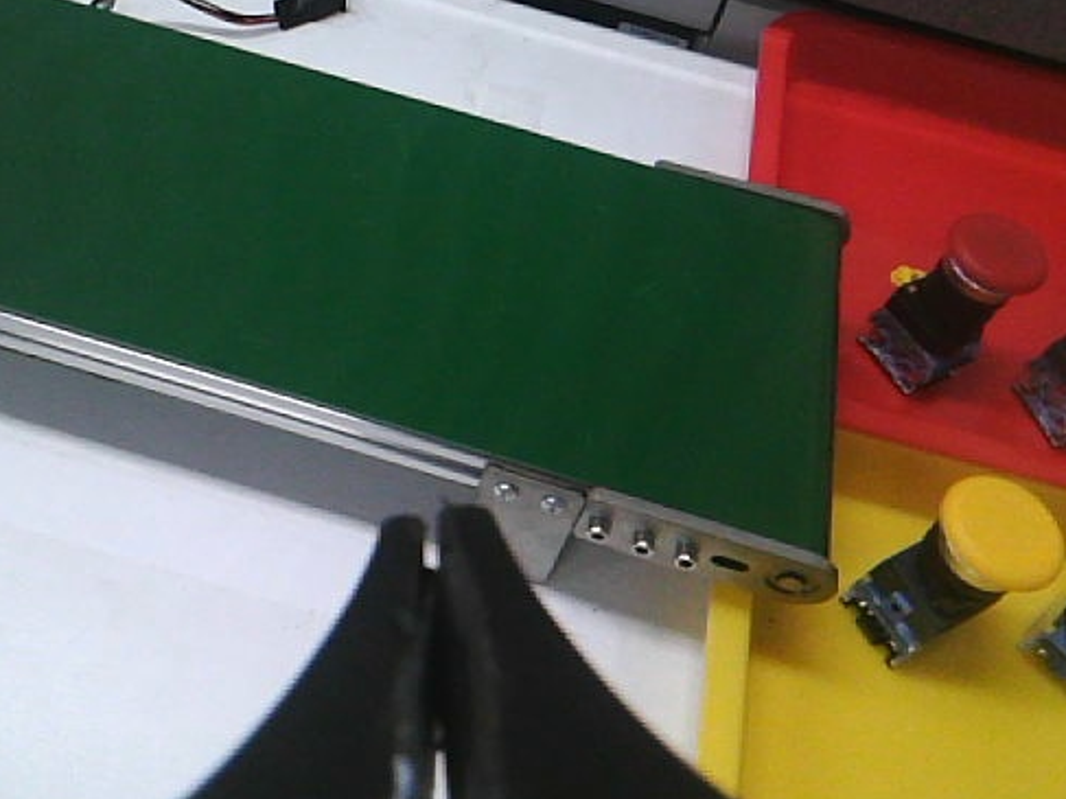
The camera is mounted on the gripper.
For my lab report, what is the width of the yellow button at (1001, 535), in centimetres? 3.6cm.
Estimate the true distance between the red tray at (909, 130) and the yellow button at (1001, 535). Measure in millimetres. 286mm.
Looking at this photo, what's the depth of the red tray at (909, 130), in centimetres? 56.1cm.
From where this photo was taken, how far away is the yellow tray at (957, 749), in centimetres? 37.1cm.
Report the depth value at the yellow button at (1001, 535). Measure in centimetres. 33.6cm.
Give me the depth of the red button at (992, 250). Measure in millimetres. 408mm.
